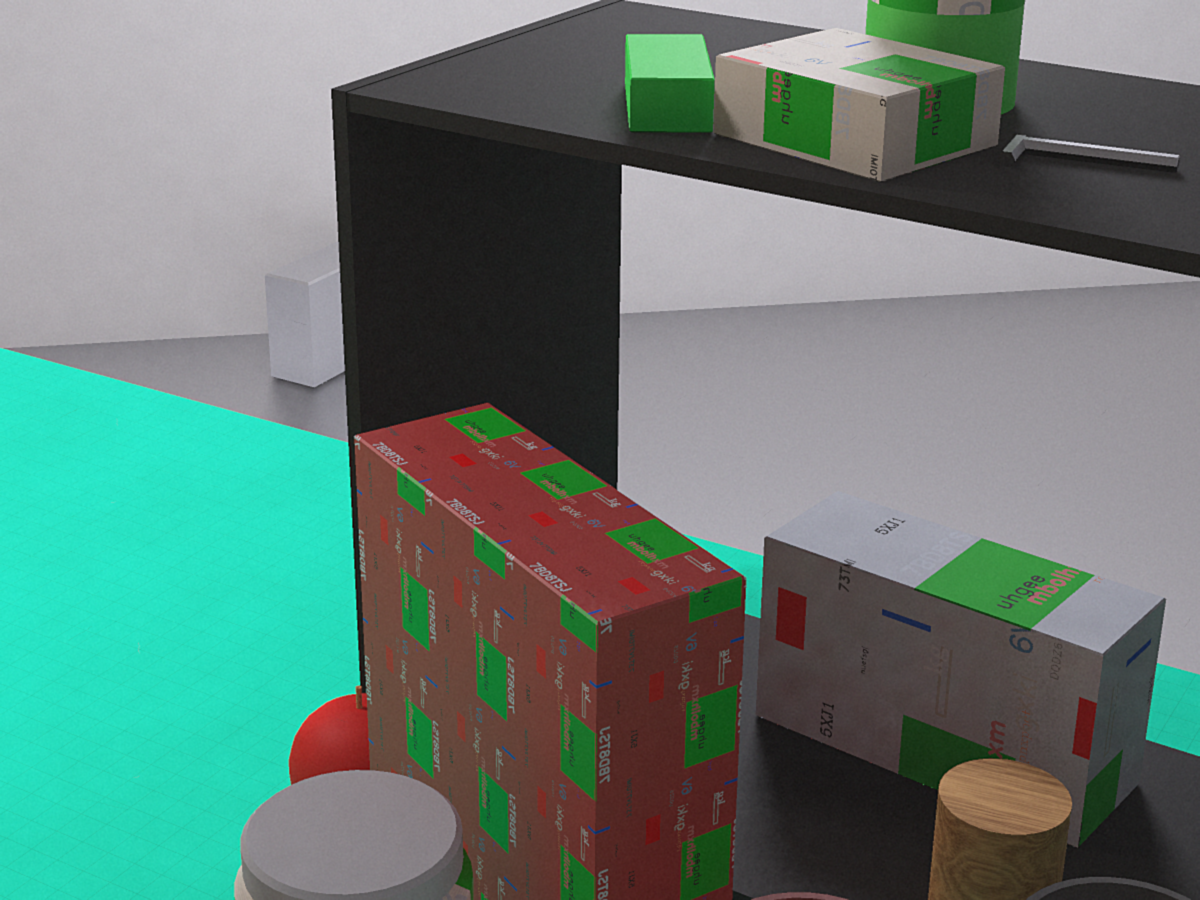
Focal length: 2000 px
**Question:** What is the distance between the camera and the hex key at (1087,154)? Reply in plain English.
**Answer:** Approximately 0.709 m.

**Question:** What depth would a depth sensor at the camera report for the box at (858,102)? Reply in plain English.
**Answer:** Roughly 0.683 m from the viewpoint.

**Question:** What depth would a depth sensor at the camera report for the block at (669,84)? Reply in plain English.
**Answer:** Its depth is about 0.732 m.

